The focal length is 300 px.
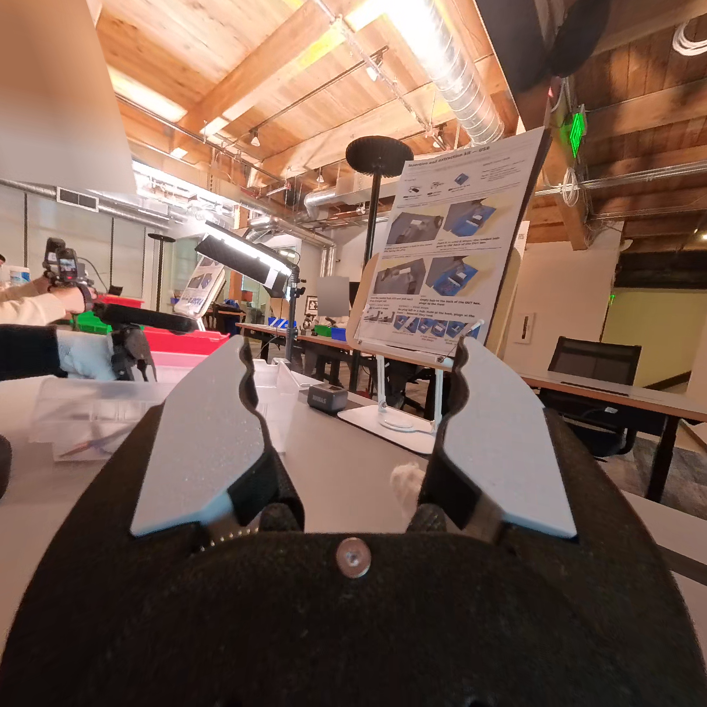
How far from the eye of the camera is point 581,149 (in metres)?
3.578

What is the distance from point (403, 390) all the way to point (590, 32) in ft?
9.293

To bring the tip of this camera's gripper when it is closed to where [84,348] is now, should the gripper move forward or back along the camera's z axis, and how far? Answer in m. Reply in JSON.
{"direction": "forward", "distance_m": 0.252}

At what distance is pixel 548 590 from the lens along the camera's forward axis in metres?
0.047

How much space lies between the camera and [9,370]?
0.366 metres

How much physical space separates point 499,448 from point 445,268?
0.536 metres

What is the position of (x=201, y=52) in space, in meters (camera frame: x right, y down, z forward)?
(-1.552, -3.079, 3.031)

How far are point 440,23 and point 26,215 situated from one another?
6.653 metres

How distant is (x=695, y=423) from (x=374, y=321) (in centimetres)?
158.4

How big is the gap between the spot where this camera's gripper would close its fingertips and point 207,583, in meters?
0.110

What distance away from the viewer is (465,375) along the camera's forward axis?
99mm

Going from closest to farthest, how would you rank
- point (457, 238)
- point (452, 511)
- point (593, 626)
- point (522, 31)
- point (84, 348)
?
point (593, 626), point (452, 511), point (84, 348), point (457, 238), point (522, 31)

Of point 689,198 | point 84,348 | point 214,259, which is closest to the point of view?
point 84,348

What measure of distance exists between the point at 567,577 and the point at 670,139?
5.525 meters

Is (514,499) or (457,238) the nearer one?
(514,499)

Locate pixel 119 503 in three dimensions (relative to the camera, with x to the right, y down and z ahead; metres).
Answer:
(-0.048, 0.031, 0.061)

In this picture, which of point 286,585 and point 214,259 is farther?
point 214,259

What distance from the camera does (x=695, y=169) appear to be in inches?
116.40

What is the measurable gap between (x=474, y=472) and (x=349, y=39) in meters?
3.021

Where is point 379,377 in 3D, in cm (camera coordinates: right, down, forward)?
(5.7, 5.3, 65.8)

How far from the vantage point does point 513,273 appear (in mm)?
479

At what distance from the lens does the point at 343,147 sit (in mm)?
3833

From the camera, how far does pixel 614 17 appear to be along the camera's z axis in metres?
2.112

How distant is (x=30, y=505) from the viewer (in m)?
0.271

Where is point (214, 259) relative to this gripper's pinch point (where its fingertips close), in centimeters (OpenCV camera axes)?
(-43.0, -28.3, 77.5)

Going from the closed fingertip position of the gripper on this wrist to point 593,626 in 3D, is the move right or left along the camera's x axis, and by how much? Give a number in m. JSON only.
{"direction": "right", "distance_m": 0.037}
